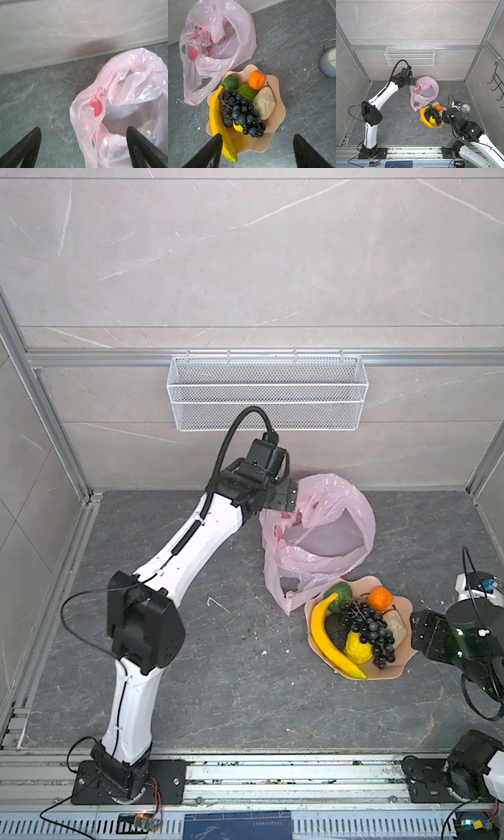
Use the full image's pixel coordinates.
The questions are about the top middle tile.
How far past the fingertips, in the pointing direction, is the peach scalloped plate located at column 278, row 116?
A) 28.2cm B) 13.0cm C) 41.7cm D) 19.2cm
B
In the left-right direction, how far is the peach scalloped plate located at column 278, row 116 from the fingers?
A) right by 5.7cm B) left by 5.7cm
A
